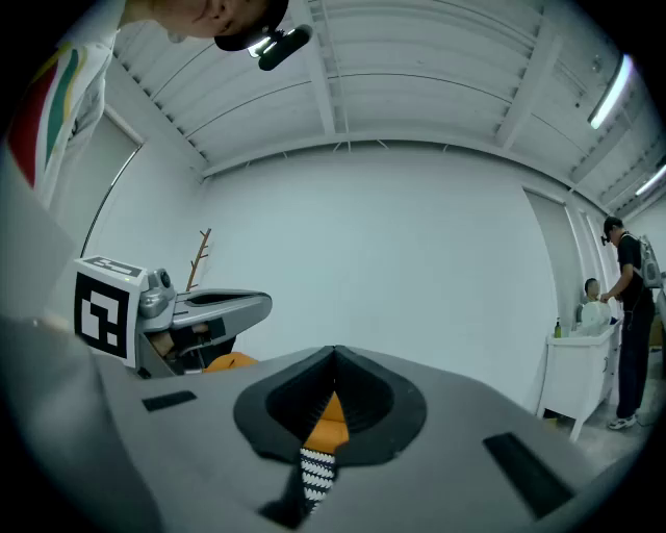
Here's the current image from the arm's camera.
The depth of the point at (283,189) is 55 inches.
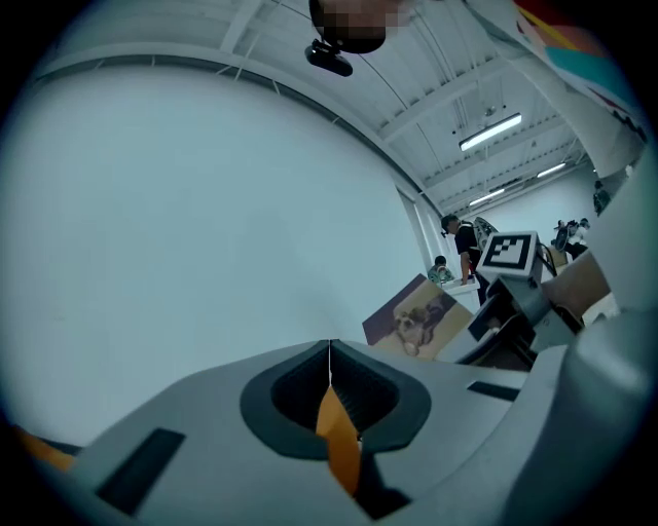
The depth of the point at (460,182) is 112 inches.
